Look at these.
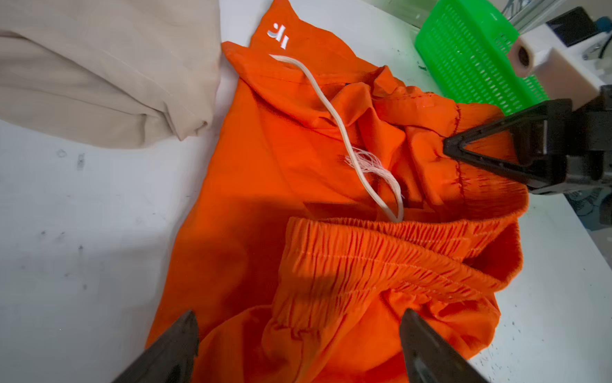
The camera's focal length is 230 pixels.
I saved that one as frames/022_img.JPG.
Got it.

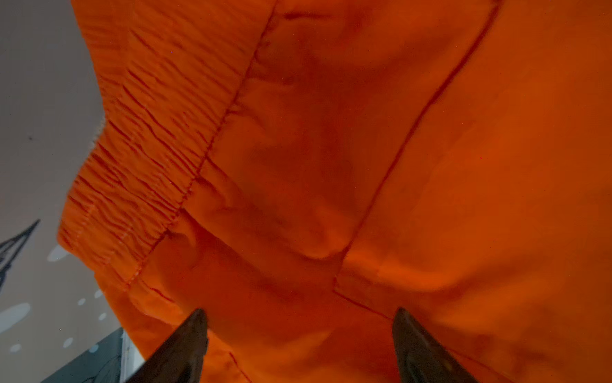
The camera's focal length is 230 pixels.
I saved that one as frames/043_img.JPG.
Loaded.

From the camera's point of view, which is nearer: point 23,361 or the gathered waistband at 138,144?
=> gathered waistband at 138,144
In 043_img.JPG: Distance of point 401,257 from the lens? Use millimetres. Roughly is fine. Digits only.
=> 113
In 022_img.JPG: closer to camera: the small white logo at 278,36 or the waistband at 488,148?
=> waistband
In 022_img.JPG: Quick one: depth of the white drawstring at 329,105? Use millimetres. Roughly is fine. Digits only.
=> 232
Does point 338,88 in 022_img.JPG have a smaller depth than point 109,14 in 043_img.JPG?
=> No
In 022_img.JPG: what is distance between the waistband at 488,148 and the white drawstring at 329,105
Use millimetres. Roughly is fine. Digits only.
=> 157
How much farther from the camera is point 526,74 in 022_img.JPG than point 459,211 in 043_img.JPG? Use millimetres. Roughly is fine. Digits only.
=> 133
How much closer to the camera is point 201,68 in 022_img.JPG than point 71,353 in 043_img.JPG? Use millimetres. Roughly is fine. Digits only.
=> 37
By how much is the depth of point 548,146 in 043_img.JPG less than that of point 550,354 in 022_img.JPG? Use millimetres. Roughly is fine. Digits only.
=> 201
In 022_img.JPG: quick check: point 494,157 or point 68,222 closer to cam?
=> point 68,222
